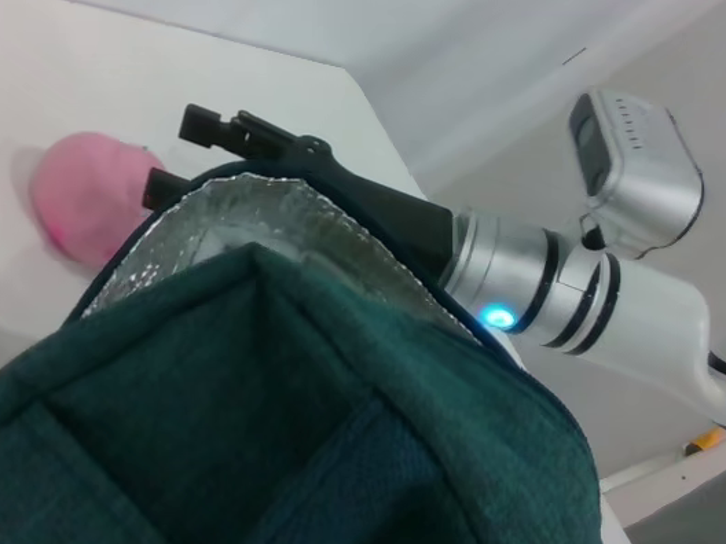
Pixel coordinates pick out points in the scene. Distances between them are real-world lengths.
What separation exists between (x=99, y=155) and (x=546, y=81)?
100.2cm

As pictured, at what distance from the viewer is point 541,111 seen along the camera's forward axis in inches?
56.90

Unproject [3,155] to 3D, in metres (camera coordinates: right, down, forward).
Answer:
(-0.167, -0.054, 0.388)

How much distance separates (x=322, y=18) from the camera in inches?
27.10

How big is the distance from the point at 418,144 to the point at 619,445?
0.717 meters

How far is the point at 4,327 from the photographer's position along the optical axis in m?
0.336

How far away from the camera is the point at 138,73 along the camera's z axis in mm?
521

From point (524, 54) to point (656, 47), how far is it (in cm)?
47.5

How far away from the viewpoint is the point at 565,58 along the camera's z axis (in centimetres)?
121.4

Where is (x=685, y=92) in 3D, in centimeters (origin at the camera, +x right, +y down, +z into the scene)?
(54.4, -30.4, 145.5)

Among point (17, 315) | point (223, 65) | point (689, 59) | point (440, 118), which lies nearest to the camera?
point (17, 315)

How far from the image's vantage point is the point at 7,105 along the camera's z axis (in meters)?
0.408

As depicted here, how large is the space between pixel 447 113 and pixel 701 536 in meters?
0.608

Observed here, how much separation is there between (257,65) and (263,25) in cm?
3.4

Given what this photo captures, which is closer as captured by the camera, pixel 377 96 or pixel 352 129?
pixel 352 129

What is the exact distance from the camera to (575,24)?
1075mm

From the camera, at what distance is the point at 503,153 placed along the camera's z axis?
62.20 inches

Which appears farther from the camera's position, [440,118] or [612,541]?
[440,118]

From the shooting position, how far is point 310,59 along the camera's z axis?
0.760 m

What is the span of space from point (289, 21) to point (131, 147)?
0.301m

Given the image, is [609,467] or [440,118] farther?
[609,467]

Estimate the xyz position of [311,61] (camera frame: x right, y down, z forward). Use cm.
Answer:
(-4.7, -19.2, 76.7)

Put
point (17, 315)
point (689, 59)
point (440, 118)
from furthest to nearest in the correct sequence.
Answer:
point (689, 59) → point (440, 118) → point (17, 315)
